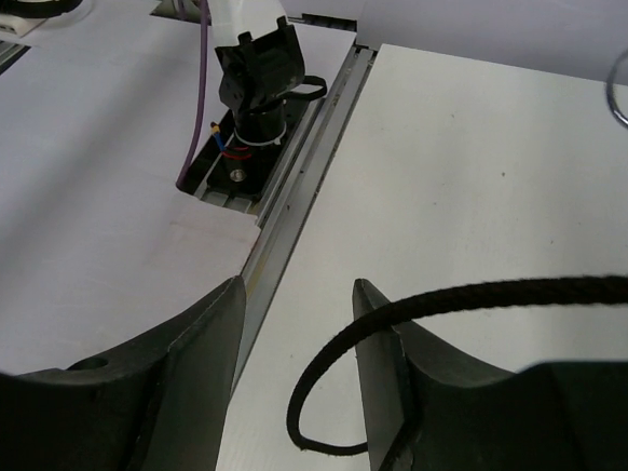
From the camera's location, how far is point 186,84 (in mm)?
635

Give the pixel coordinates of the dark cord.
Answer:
(456, 298)

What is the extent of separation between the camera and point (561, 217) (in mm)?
478

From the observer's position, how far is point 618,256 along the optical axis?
17.55 inches

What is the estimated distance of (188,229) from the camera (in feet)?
1.54

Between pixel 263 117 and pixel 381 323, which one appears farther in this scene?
pixel 263 117

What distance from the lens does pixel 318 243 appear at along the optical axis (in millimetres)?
458

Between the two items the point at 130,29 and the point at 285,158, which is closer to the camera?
the point at 285,158

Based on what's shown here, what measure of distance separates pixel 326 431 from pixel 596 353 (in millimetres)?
257

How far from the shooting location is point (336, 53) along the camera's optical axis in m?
0.68

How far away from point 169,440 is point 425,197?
45.9 centimetres

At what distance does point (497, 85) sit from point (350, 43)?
0.803 ft

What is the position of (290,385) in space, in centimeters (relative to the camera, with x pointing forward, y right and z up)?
(36.7, -2.0, -13.0)

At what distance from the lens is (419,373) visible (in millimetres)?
72

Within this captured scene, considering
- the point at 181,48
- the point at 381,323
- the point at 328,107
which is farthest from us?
the point at 181,48

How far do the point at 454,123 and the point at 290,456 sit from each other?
462 millimetres

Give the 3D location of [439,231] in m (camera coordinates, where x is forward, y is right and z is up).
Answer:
(0.467, 0.139, 0.004)

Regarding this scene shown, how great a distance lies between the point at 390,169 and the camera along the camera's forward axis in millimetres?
526
